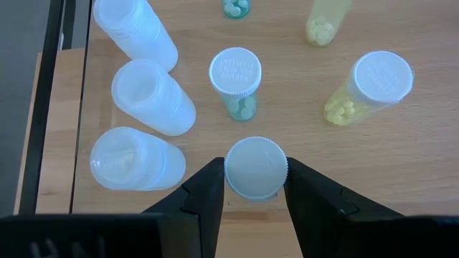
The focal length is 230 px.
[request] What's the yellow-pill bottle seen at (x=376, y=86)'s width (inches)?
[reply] approx. 1.0 inches
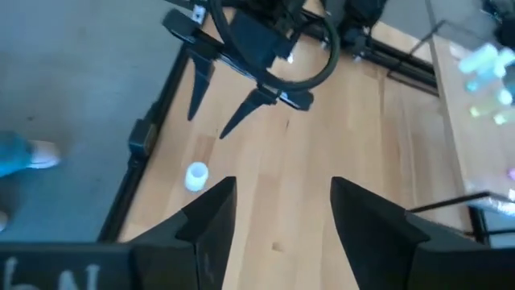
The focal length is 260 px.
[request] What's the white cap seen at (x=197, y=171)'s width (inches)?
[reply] approx. 1.2 inches
